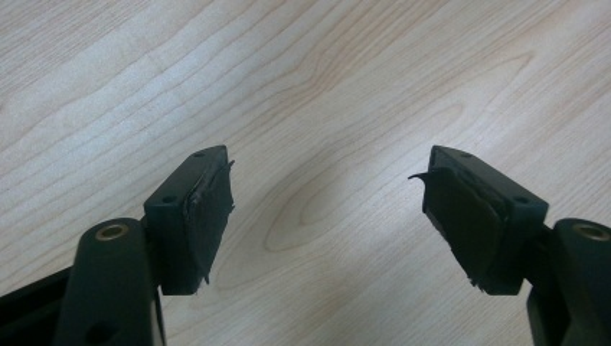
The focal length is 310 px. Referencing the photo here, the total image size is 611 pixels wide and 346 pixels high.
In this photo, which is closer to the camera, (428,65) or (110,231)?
(110,231)

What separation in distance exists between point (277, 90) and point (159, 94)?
0.058 meters

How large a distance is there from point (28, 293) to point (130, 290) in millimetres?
25

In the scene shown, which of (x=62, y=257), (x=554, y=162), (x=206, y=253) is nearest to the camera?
(x=206, y=253)

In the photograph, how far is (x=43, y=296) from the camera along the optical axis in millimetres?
63

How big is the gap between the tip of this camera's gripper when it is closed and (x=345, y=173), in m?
0.047

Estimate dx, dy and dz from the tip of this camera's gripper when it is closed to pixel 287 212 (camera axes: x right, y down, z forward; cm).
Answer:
(-1.9, 1.2, 4.2)

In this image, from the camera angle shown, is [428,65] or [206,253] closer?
[206,253]

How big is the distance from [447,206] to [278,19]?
12.2 cm

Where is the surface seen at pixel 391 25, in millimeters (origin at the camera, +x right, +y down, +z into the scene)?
(45, -77, 163)

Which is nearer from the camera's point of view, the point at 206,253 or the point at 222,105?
the point at 206,253

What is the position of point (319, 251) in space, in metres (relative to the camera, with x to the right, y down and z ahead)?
(0.007, 0.039, 0.156)

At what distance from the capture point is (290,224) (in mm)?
156

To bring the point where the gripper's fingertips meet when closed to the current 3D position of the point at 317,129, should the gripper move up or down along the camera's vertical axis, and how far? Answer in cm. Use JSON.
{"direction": "up", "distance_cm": 3.0}

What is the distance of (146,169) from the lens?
151 mm

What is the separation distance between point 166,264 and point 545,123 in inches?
7.66

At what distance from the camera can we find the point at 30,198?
146 mm

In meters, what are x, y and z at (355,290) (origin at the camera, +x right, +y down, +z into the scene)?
(0.025, 0.059, 0.157)

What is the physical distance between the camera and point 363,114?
16.0cm

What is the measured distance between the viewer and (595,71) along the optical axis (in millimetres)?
171

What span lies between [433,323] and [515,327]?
4.5cm

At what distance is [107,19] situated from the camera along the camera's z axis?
151 mm

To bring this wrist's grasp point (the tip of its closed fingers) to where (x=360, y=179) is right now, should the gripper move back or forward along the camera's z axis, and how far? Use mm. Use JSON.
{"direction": "forward", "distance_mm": 46}

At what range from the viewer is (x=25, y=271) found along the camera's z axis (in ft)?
0.476

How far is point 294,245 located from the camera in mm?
155

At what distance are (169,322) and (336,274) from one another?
0.084 m

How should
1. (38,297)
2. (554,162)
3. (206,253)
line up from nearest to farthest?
(38,297) < (206,253) < (554,162)
